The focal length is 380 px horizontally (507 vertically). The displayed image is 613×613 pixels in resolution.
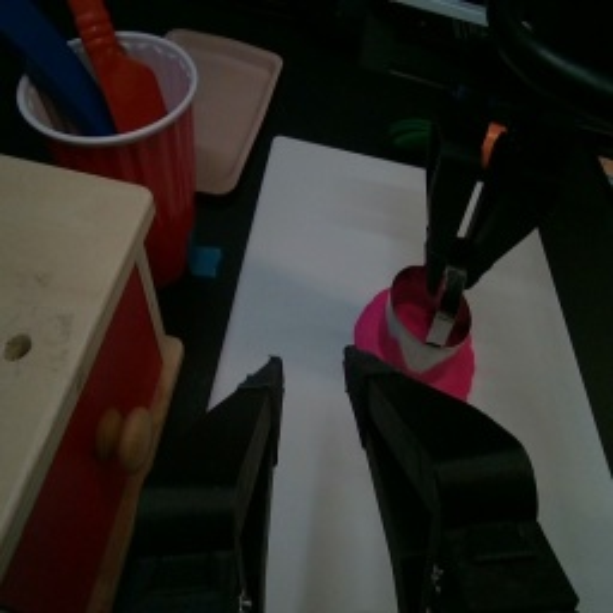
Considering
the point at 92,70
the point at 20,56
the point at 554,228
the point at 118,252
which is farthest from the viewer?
the point at 554,228

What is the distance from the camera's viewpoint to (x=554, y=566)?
66 mm

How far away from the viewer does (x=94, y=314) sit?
0.140m

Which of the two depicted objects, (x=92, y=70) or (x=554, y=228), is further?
(x=554, y=228)

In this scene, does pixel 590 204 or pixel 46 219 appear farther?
pixel 590 204

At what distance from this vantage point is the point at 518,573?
0.066 metres

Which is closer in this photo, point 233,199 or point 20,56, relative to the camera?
point 20,56

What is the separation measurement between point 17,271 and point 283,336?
0.155 meters

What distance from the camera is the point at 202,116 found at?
0.374 metres

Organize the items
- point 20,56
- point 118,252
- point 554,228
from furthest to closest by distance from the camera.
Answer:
1. point 554,228
2. point 20,56
3. point 118,252

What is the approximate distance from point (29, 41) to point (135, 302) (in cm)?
11.9

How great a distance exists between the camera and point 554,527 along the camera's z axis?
0.716 feet

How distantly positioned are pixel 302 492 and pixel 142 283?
0.401 ft

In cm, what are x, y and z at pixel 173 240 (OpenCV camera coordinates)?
(-8.8, -3.3, 24.6)

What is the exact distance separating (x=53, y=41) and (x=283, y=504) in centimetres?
23.1

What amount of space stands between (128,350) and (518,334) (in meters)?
0.270

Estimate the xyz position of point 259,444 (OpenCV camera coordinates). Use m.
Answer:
(-0.012, 0.026, 0.094)

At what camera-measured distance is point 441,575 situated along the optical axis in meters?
0.073

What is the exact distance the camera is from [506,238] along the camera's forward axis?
0.178 metres

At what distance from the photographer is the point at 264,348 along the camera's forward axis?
0.841 ft

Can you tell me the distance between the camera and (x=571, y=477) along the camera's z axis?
23.4 cm

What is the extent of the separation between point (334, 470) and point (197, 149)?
25.2cm

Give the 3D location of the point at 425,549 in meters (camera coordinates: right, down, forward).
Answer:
(0.032, 0.049, 0.100)
